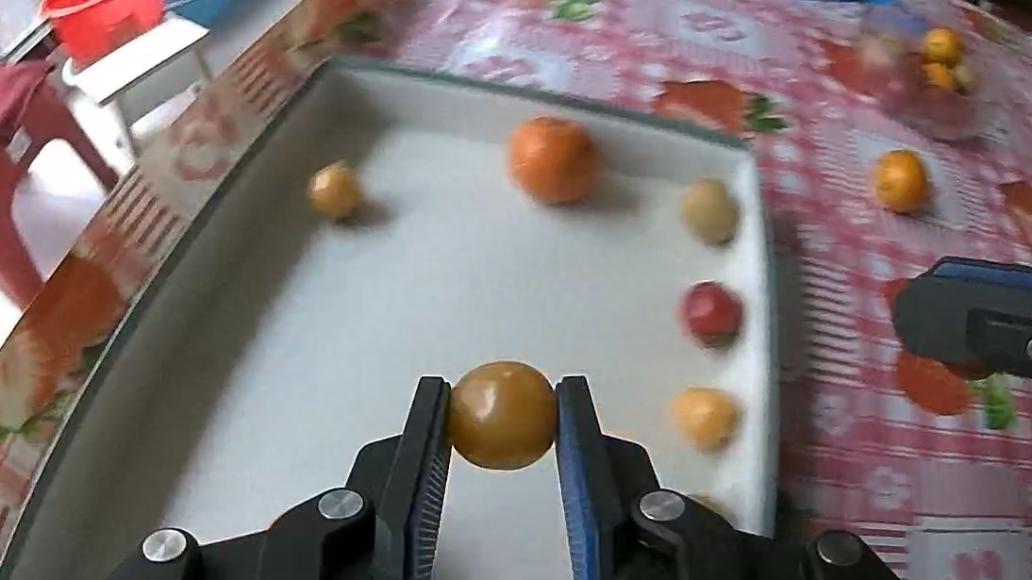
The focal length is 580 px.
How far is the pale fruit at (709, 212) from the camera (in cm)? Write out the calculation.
True span ≈ 2.8 cm
Edge pixels: (709, 178), (709, 245)
Span in pixels = 245 − 178 = 67 px
Depth = focal length × true span ÷ span in pixels = 580 × 2.8 ÷ 67 = 24.2 cm
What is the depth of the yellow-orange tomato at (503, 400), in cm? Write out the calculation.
True span ≈ 2.2 cm
Edge pixels: (503, 361), (503, 471)
Span in pixels = 471 − 361 = 110 px
Depth = focal length × true span ÷ span in pixels = 580 × 2.2 ÷ 110 = 11.6 cm
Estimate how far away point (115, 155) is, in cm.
105.1
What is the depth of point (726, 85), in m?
0.330
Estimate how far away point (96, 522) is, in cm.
14.7
